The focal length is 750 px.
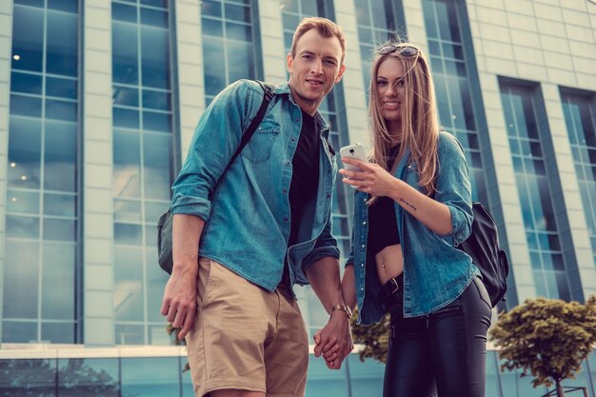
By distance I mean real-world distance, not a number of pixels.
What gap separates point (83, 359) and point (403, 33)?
1992 centimetres

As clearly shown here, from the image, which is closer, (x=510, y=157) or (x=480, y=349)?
(x=480, y=349)

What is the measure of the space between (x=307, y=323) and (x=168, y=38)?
1288 cm

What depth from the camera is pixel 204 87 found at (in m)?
30.4

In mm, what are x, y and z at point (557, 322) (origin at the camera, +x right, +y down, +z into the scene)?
(7071, 3373, 20531)

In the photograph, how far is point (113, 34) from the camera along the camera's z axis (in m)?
29.7

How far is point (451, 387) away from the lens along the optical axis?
11.2 feet

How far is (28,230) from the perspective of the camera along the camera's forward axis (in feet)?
84.4

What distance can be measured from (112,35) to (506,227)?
18425mm

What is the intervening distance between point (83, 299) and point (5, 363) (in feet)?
10.5

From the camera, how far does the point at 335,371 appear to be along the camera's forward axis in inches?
1064

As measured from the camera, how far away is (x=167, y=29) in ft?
102

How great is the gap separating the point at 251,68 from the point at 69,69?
24.6 ft

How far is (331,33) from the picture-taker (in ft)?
12.4

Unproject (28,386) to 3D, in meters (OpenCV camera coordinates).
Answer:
(-8.35, 5.80, 23.31)

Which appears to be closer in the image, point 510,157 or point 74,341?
point 74,341

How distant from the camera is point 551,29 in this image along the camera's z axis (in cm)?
3928

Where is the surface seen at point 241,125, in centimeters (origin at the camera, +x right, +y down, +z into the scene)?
(-26, -34, 348)

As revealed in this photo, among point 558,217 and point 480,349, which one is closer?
point 480,349

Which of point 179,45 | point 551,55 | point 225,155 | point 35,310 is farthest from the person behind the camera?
point 551,55

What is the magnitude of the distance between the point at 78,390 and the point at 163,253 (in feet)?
73.2

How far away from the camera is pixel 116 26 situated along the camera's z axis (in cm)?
2984

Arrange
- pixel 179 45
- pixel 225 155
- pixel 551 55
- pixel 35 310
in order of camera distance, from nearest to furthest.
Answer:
1. pixel 225 155
2. pixel 35 310
3. pixel 179 45
4. pixel 551 55
